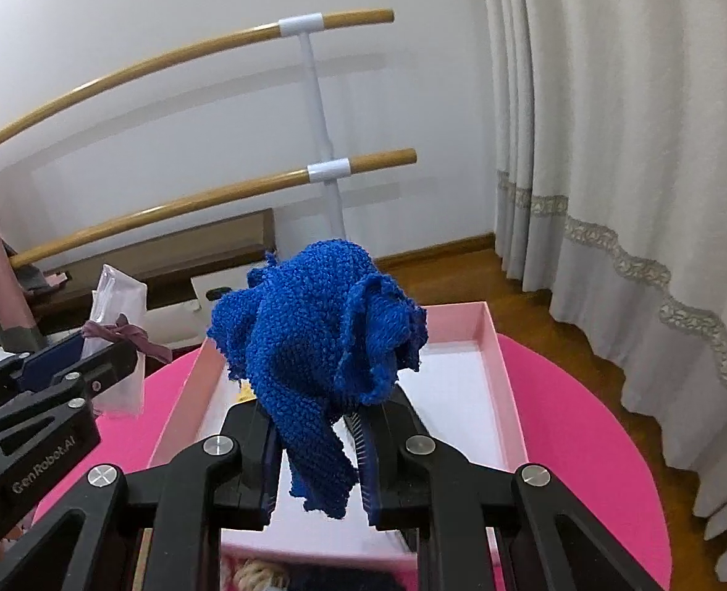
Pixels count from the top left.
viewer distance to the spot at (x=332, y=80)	119 centimetres
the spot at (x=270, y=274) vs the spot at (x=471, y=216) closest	The spot at (x=270, y=274)
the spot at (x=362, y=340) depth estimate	9 centimetres
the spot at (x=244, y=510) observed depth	6 centimetres
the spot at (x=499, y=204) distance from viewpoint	149 centimetres
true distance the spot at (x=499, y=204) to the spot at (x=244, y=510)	160 centimetres
